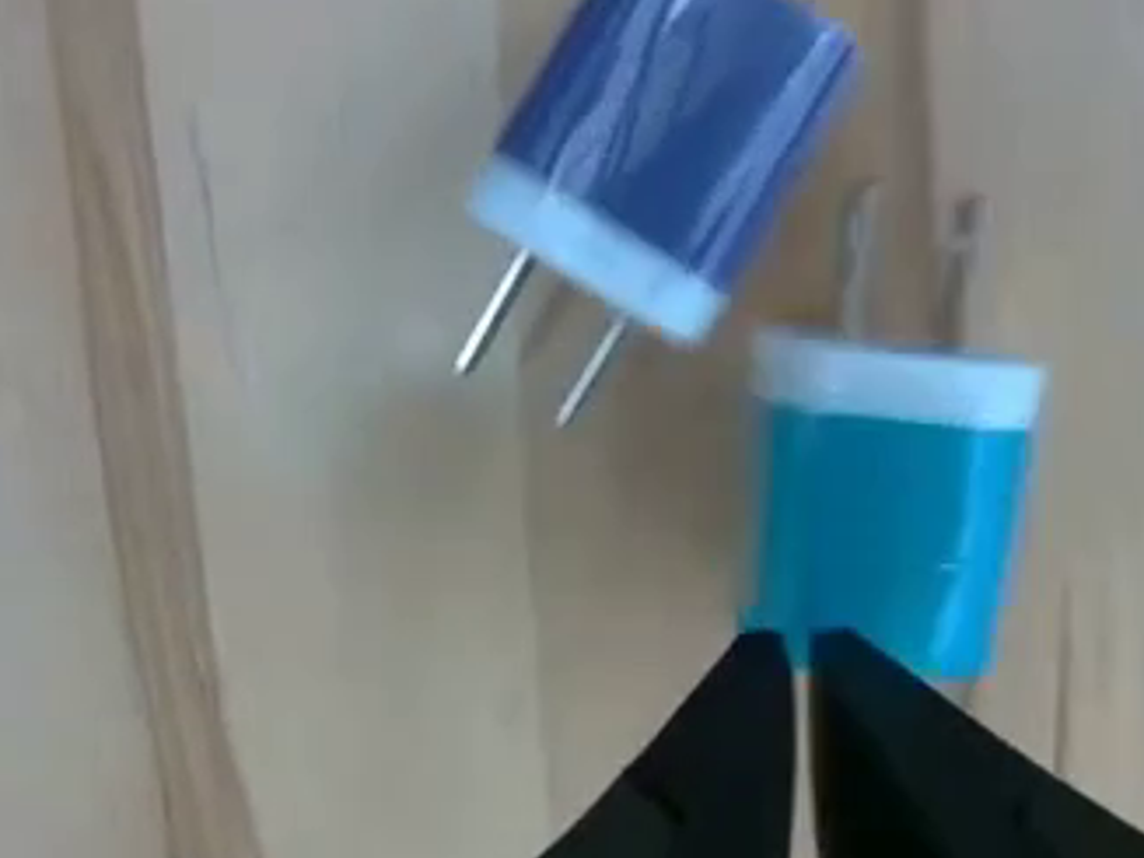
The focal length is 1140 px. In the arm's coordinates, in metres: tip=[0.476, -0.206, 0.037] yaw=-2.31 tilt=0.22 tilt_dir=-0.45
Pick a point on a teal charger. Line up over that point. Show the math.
Teal charger: pixel (900, 516)
Going straight down, the gripper lands at: (811, 590)
Gap right in the picture ≈ 0.009 m
Gap up in the picture ≈ 0.015 m
Picture right, in the arm's axes = (cos(yaw), sin(yaw)) = (cos(-2.31), sin(-2.31)) = (-0.674, -0.739)
Picture up, in the arm's axes = (-sin(yaw), cos(yaw)) = (0.739, -0.674)
Move = gap right * picture right + gap up * picture up = 0.009 * (-0.674, -0.739) + 0.015 * (0.739, -0.674) = (0.005, -0.017) m
Target = tip + move = (0.476, -0.206) + (0.005, -0.017) = (0.481, -0.223) m
Distance to move = sqrt(0.005^2 + (-0.017)^2) = 0.018 m
Lined up before the move (within 0.02 m)? 0.018 < 0.02, so yes
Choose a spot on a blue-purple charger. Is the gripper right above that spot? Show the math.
Blue-purple charger: pixel (659, 134)
Going straight down, the gripper lands at: (811, 590)
Gap right in the picture ≈ -0.016 m
Gap up in the picture ≈ 0.053 m
Picture right, in the arm's axes = (cos(yaw), sin(yaw)) = (cos(-2.31), sin(-2.31)) = (-0.674, -0.739)
Picture up, in the arm's axes = (-sin(yaw), cos(yaw)) = (0.739, -0.674)
Move = gap right * picture right + gap up * picture up = -0.016 * (-0.674, -0.739) + 0.053 * (0.739, -0.674) = (0.050, -0.024) m
Target = tip + move = (0.476, -0.206) + (0.050, -0.024) = (0.526, -0.230) m
Distance to move = sqrt(0.050^2 + (-0.024)^2) = 0.055 m
Lined up (within 0.02 m)? 0.055 >= 0.02, so no
